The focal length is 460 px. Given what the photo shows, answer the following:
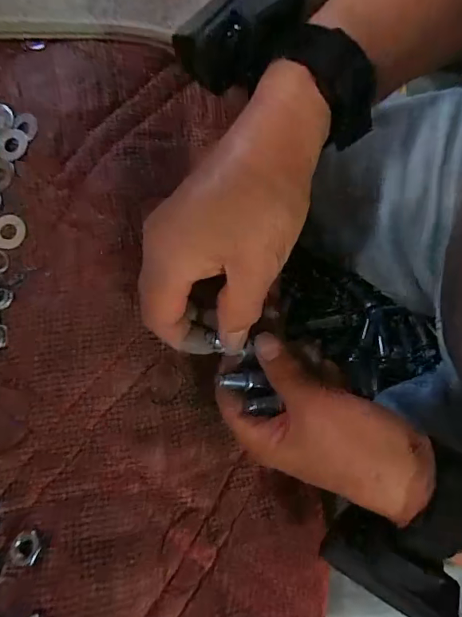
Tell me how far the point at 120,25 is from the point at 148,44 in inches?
0.86

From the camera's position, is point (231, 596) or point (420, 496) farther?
point (231, 596)

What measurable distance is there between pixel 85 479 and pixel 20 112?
0.787ft

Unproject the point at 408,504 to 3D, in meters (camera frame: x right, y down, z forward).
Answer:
(0.085, 0.094, 0.214)

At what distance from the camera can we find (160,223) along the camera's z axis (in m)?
0.217

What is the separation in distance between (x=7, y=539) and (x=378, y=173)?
0.348m

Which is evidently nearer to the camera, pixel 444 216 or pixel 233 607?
pixel 233 607

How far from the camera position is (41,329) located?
264mm

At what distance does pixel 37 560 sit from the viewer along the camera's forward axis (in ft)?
0.736

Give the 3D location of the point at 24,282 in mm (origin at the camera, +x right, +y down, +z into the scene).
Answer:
(-124, -15, 275)

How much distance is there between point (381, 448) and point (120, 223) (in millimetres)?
190

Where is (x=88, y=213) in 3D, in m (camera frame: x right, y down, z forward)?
(-0.087, -0.057, 0.280)

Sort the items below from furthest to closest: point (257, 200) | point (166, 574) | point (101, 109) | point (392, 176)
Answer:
point (392, 176)
point (101, 109)
point (166, 574)
point (257, 200)

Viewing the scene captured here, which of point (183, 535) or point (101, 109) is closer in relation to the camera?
point (183, 535)

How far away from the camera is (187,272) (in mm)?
213

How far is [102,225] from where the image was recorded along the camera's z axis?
10.83 inches

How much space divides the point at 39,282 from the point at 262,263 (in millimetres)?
141

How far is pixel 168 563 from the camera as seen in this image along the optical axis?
0.236 metres

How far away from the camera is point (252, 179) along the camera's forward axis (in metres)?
0.202

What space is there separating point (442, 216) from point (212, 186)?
9.25 inches

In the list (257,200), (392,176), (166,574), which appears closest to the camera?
(257,200)

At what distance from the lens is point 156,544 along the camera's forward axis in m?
0.238

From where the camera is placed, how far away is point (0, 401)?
0.827 ft
